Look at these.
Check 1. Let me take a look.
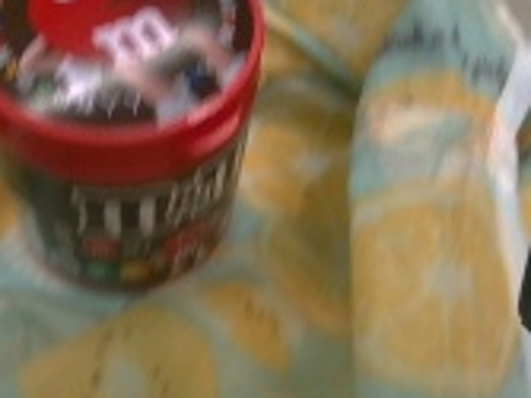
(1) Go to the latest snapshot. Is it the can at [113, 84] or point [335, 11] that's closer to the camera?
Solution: The can at [113, 84]
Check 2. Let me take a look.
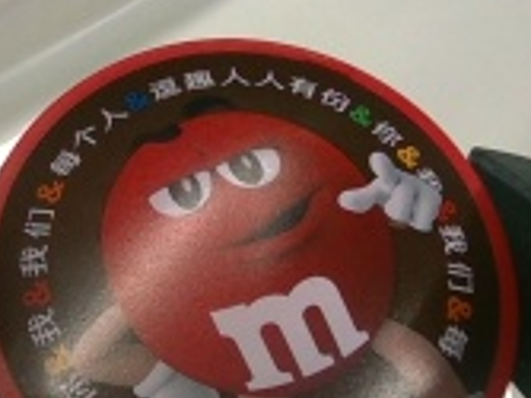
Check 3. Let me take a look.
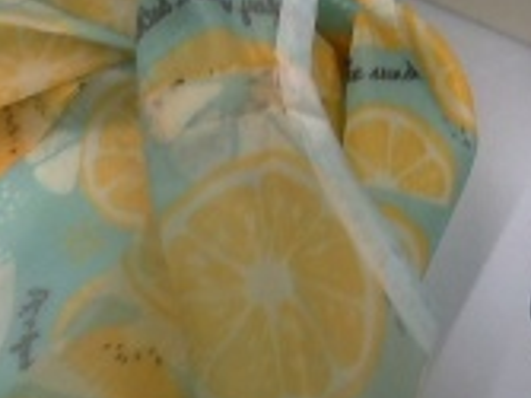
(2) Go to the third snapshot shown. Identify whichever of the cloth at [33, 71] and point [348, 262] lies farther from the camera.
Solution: The cloth at [33, 71]
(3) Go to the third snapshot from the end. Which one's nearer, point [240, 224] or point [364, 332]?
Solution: Point [364, 332]
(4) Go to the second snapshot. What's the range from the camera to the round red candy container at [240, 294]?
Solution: Around 8.1 cm
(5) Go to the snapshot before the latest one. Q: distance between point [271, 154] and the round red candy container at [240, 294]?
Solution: Around 2.0 cm
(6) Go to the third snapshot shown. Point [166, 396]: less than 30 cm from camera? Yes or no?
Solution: Yes
